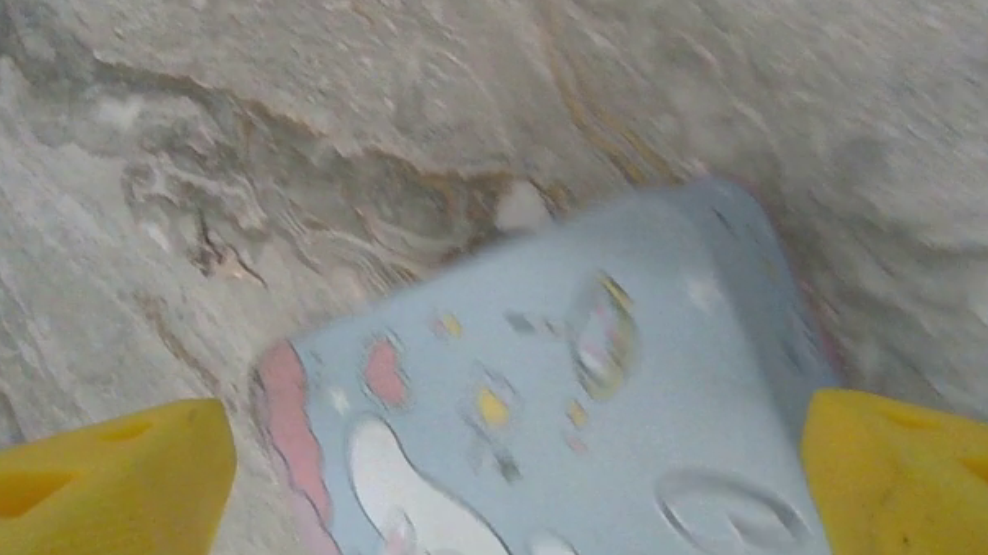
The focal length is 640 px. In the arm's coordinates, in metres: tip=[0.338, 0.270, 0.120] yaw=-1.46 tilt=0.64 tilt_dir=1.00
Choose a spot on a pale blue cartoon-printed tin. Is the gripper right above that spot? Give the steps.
Pale blue cartoon-printed tin: pixel (576, 405)
Going straight down, the gripper lands at: (595, 367)
Error right in the picture ~ -0.004 m
Error up in the picture ~ -0.008 m
Picture right, in the arm's axes = (cos(yaw), sin(yaw)) = (cos(-1.46), sin(-1.46)) = (0.111, -0.994)
Picture up, in the arm's axes = (-sin(yaw), cos(yaw)) = (0.994, 0.111)
Move = error right * picture right + error up * picture up = -0.004 * (0.111, -0.994) + (-0.008) * (0.994, 0.111) = (-0.008, 0.003) m
New position = tip + move = (0.338, 0.270) + (-0.008, 0.003) = (0.330, 0.273) m
Length of the move = sqrt((-0.008)**2 + 0.003**2) = 0.009 m
Lined up (within 0.02 m)? 0.009 < 0.02, so yes
